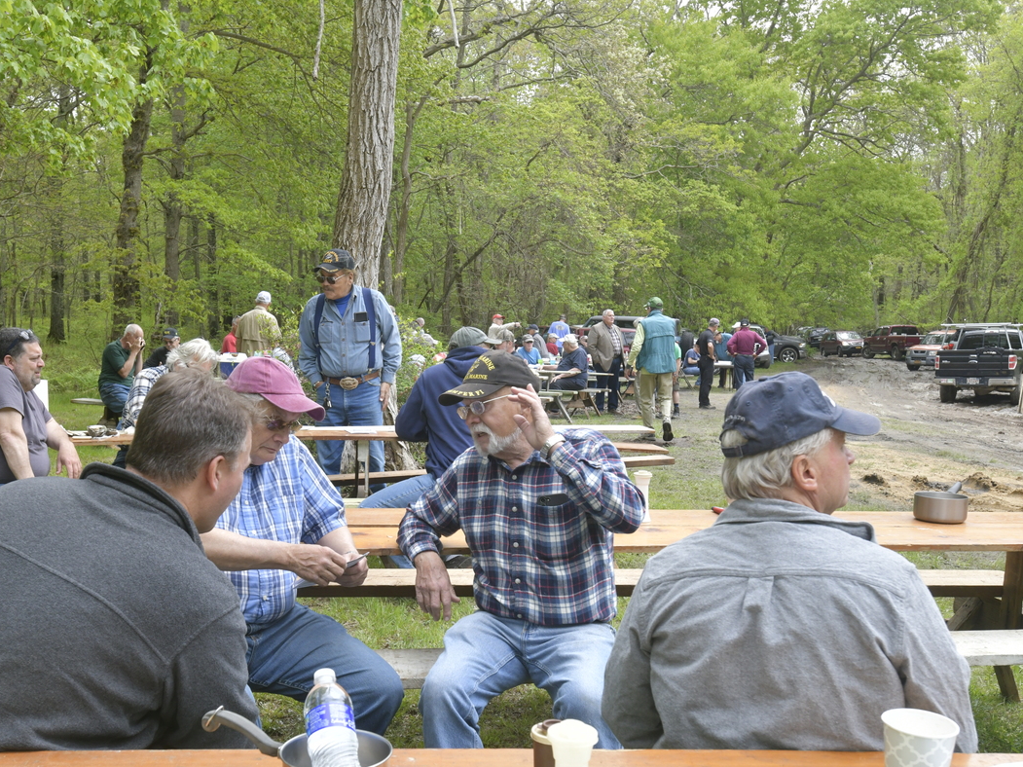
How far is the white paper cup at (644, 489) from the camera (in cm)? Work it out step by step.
Opposite edges: (642, 469), (642, 508)
True span ≈ 16.2 cm
Apparent span = 508 - 469 = 39 px
Focal length ≈ 950 px
Depth = focal length · true span / apparent span = 950 · 16.2 / 39 = 394.6 cm
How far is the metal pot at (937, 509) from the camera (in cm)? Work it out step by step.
Opposite edges: (913, 504), (967, 509)
True span ≈ 23.9 cm
Apparent span = √((967 - 913)² + (509 - 504)²) = 54 px
Depth = focal length · true span / apparent span = 950 · 23.9 / 54 = 420.5 cm
